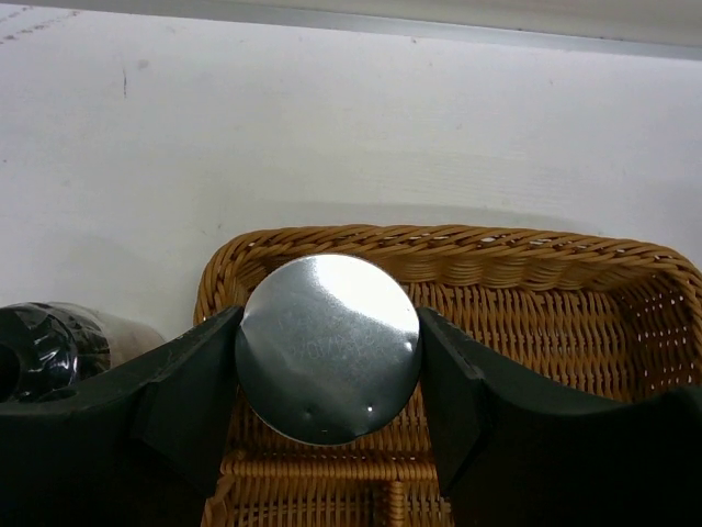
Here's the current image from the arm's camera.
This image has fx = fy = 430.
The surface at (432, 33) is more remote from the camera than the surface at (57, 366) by 7.3 inches.
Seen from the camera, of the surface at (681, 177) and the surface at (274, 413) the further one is the surface at (681, 177).
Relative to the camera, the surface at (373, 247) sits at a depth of 9.5 inches.
